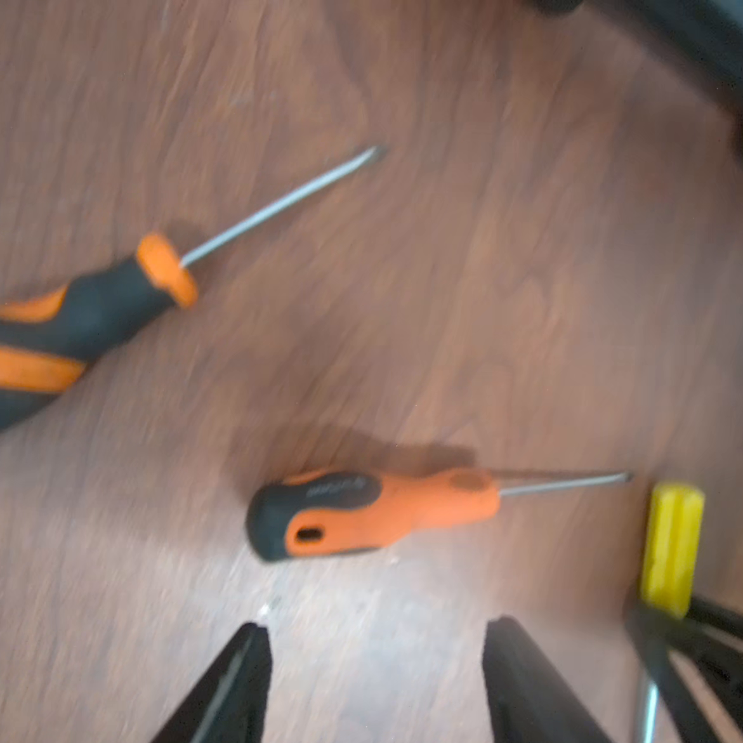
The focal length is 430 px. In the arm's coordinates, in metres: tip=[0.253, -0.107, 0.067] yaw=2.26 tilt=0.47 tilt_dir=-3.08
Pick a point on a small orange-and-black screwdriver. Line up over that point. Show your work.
Small orange-and-black screwdriver: pixel (375, 509)
Going straight down, the gripper lands at: (349, 563)
Gap right in the image ≈ 0.008 m
Gap up in the image ≈ 0.015 m
Image right, in the arm's axes = (cos(yaw), sin(yaw)) = (cos(2.26), sin(2.26)) = (-0.636, 0.772)
Image up, in the arm's axes = (-sin(yaw), cos(yaw)) = (-0.772, -0.636)
Move = gap right · image right + gap up · image up = 0.008 · (-0.636, 0.772) + 0.015 · (-0.772, -0.636) = (-0.017, -0.003) m
New position = tip + move = (0.253, -0.107) + (-0.017, -0.003) = (0.236, -0.110) m
Length of the move = √((-0.017)² + (-0.003)²) = 0.017 m
Lined up already (within 0.02 m)? 0.017 < 0.02, so yes
